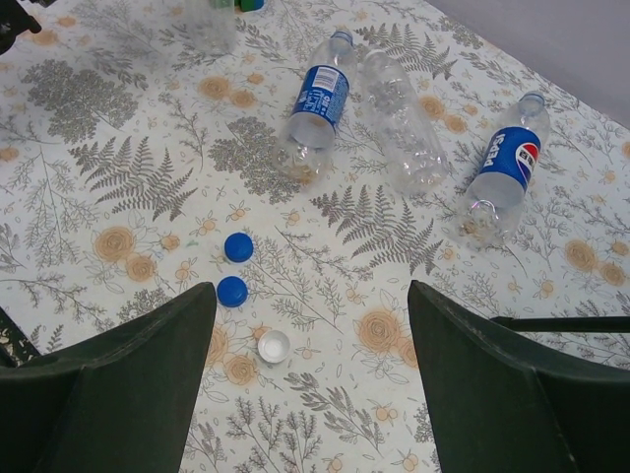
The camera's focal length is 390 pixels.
(1) In the camera image, which way does the gripper travel when it goes straight from the blue cap located at (230,290) over to the bottle located at (490,206): left or right?
Solution: right
(2) Which way, left or right in the image, would the bottle located at (490,206) be shoved if the blue cap located at (230,290) were pushed straight into it?
Solution: right
